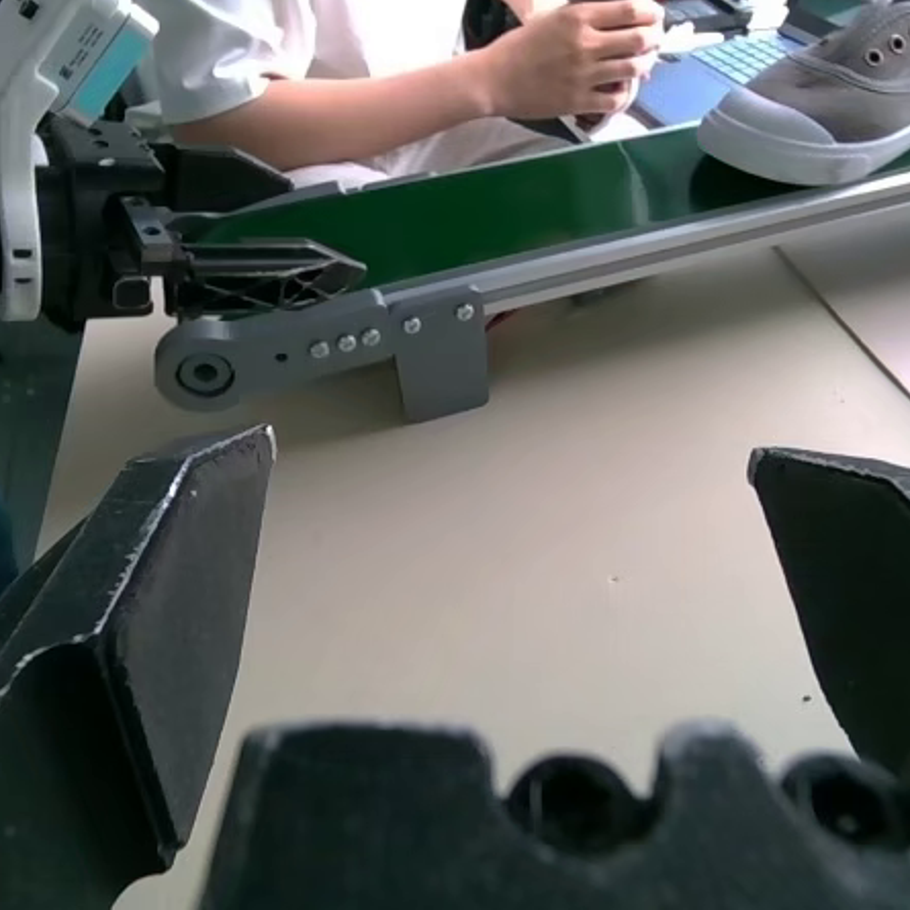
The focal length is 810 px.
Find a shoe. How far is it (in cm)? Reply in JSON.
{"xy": [857, 76], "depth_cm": 32.9}
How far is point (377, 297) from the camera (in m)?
0.298
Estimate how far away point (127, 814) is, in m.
0.064
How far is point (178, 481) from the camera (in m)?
0.074
